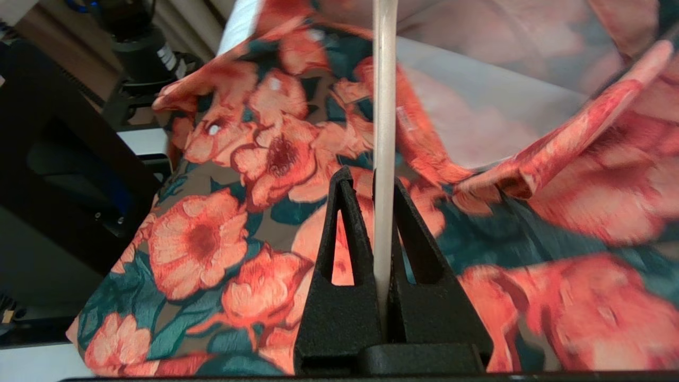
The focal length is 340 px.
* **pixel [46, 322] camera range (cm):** 38.1
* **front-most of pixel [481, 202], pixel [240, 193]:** pixel [481, 202]
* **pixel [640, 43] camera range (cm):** 22.1
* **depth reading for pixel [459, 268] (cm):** 19.5
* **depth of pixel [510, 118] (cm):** 23.3
